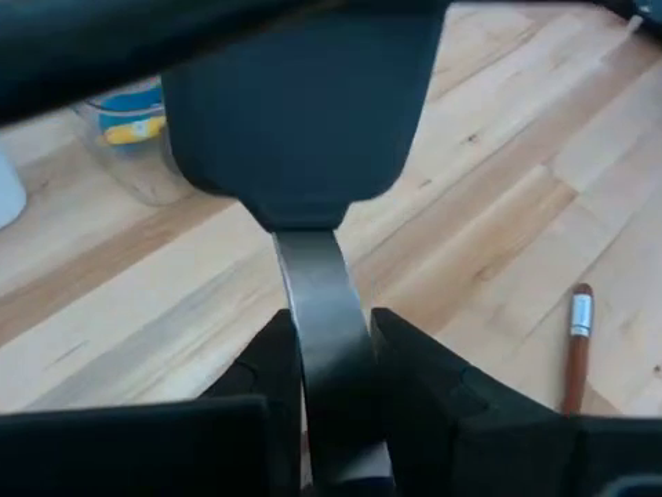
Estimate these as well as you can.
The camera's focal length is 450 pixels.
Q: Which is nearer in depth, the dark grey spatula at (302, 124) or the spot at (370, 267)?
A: The dark grey spatula at (302, 124).
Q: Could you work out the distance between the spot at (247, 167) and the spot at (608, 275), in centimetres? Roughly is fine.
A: Around 37 centimetres.
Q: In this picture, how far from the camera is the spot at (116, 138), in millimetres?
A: Around 341 millimetres.
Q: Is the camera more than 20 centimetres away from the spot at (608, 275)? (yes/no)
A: Yes.
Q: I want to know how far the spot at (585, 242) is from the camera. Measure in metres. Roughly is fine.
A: Around 0.39 metres.
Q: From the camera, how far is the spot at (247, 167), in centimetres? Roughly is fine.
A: Around 10 centimetres.
